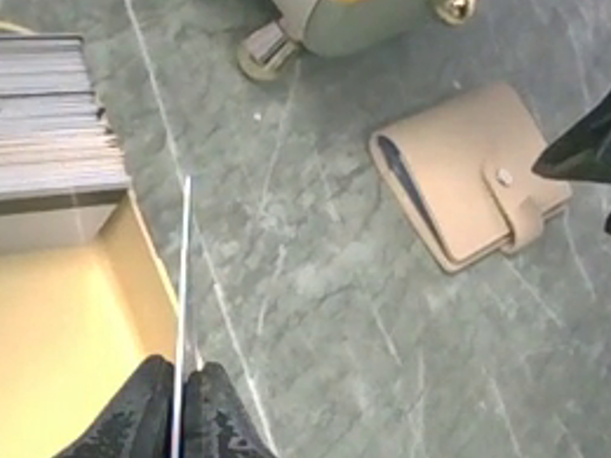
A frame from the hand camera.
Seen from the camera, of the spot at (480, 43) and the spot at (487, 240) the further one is the spot at (480, 43).
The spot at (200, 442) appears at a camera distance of 106 millimeters.
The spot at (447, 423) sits 459 millimeters from the camera.
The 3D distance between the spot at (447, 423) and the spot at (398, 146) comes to 134 millimeters.
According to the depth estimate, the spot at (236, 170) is 462 millimeters from the camera.
